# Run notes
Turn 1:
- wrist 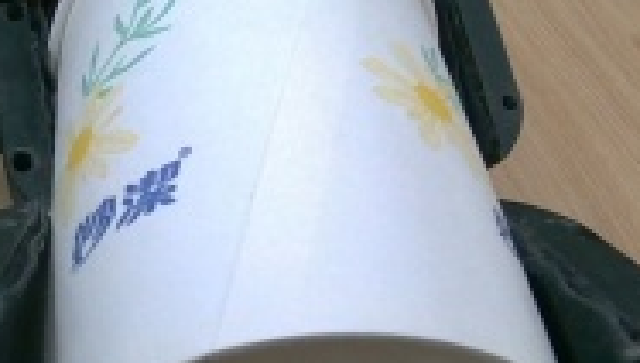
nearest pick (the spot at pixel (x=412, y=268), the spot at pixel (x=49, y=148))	The spot at pixel (x=412, y=268)
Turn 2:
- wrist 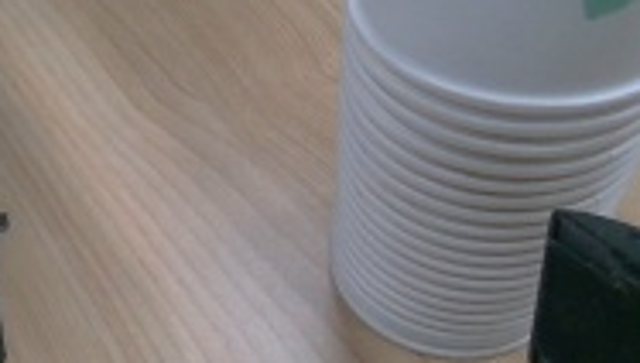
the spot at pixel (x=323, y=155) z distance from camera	27.2 cm
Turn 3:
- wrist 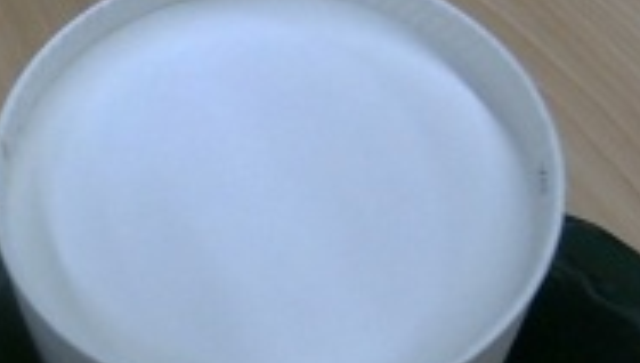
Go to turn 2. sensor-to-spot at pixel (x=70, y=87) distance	29.3 cm
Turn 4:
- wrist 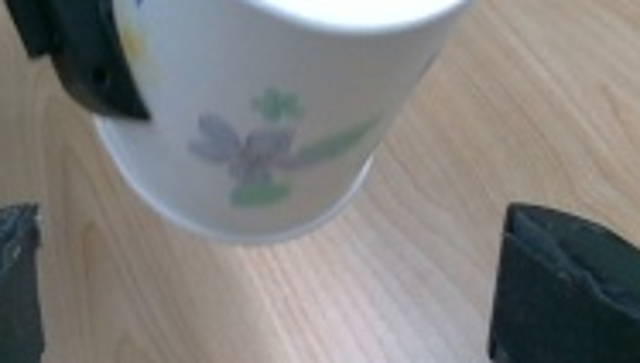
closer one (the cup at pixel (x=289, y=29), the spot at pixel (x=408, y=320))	The cup at pixel (x=289, y=29)
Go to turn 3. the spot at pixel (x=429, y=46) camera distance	8.6 cm
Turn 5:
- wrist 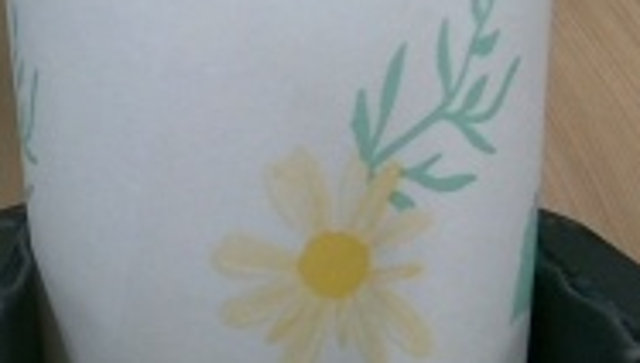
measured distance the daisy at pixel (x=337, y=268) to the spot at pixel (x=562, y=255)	3.1 cm
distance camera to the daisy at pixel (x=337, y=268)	7.0 cm
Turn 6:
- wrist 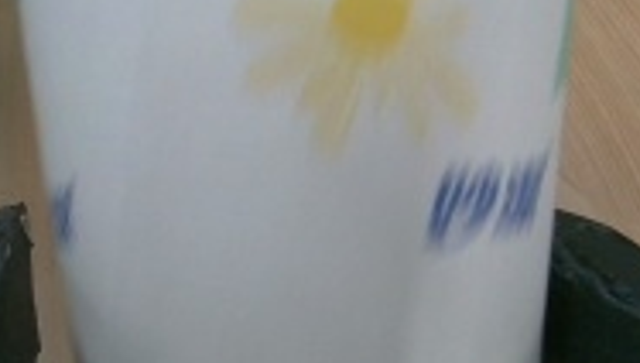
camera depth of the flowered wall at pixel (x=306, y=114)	7.8 cm
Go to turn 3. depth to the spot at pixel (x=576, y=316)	8.1 cm
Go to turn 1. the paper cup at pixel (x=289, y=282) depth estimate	6.1 cm
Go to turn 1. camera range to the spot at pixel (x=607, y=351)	7.2 cm
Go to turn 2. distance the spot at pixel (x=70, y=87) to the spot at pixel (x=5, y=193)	5.7 cm
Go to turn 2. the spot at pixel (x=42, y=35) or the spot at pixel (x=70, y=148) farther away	The spot at pixel (x=42, y=35)
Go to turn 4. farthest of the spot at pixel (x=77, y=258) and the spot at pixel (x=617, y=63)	The spot at pixel (x=617, y=63)
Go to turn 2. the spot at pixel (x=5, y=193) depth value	25.8 cm
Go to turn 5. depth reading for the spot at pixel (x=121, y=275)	7.1 cm
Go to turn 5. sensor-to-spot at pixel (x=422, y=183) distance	7.1 cm
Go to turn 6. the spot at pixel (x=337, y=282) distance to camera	8.2 cm
